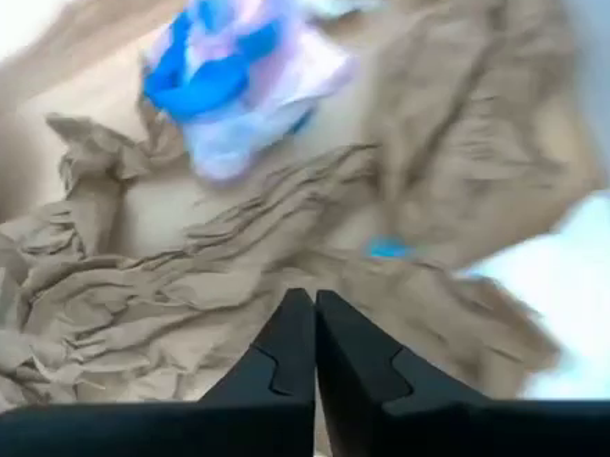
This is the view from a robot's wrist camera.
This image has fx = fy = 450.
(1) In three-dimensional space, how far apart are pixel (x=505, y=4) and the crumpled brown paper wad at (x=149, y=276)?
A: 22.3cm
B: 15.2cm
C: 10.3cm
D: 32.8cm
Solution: B: 15.2cm
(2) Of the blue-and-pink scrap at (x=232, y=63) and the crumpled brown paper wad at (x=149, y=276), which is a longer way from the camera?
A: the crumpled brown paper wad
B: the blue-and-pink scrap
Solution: A: the crumpled brown paper wad
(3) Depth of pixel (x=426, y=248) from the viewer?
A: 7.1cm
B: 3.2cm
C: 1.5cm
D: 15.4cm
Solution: D: 15.4cm
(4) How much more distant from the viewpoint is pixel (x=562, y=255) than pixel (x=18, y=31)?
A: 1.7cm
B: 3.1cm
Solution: B: 3.1cm
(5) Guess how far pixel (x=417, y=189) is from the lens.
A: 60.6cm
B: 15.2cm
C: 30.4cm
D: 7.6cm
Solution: B: 15.2cm
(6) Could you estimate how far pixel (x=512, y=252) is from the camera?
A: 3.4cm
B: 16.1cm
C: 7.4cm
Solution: B: 16.1cm
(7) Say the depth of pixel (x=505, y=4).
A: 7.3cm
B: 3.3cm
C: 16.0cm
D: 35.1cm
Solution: C: 16.0cm
